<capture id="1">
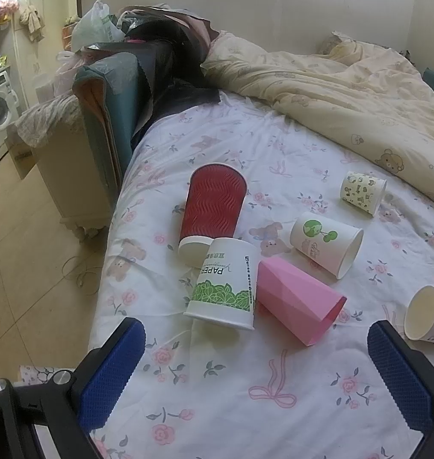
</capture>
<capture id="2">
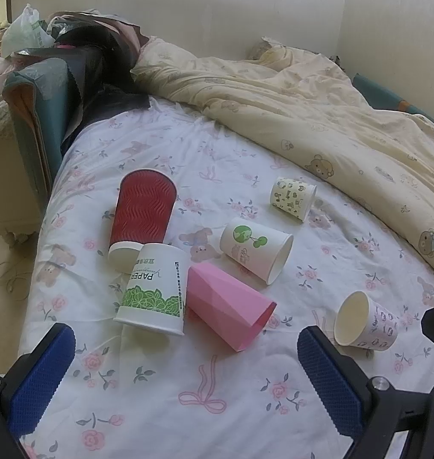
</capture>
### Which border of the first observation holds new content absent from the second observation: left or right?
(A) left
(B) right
(A)

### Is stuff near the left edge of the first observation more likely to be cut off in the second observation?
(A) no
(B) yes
(B)

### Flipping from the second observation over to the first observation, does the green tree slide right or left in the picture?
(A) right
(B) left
(A)

